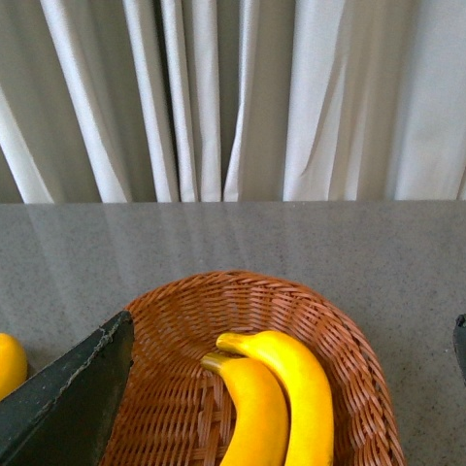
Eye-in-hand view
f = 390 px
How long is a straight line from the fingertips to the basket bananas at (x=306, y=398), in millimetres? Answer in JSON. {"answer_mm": 206}
